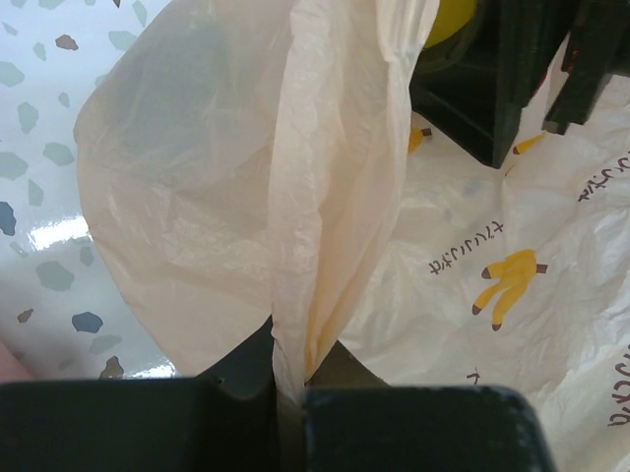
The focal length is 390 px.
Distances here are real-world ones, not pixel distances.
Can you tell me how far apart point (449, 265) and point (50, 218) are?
25.7cm

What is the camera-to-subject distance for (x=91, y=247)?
21.7cm

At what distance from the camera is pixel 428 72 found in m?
0.169

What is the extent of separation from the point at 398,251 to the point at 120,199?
184 millimetres

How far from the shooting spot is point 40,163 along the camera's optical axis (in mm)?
211

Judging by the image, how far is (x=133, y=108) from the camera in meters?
0.232

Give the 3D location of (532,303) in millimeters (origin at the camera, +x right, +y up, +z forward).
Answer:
(149, -45, 269)

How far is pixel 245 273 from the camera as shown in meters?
0.240

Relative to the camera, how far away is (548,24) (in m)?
0.109

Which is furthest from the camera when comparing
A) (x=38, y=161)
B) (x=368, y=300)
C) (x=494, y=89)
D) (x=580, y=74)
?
(x=368, y=300)

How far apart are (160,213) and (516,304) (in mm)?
250

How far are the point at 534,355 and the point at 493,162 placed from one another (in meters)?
0.151

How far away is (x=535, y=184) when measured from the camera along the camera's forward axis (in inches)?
10.85

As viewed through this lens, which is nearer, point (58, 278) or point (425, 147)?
point (58, 278)

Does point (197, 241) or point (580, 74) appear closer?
point (580, 74)

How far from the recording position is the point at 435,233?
11.09 inches

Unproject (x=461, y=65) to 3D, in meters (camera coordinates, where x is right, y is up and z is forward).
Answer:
(0.055, 0.068, 0.150)

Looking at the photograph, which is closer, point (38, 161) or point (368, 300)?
point (38, 161)

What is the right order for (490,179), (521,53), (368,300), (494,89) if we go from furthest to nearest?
(490,179)
(368,300)
(494,89)
(521,53)

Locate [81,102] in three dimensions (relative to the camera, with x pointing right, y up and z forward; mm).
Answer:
(-137, 78, 217)

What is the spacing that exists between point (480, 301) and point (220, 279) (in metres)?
0.185

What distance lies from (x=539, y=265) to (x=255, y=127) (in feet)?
0.721

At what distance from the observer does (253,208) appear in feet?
0.792
